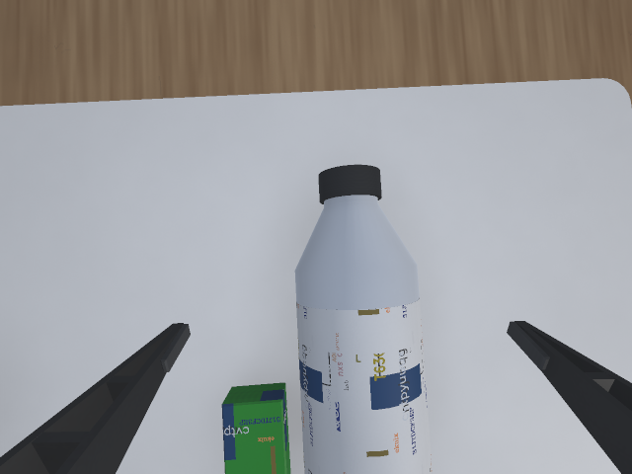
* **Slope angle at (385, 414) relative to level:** 7 degrees
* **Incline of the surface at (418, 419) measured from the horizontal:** 41 degrees
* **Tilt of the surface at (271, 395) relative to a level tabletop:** 89 degrees
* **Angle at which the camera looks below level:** 86 degrees
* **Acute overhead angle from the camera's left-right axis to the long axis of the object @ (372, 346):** 87 degrees
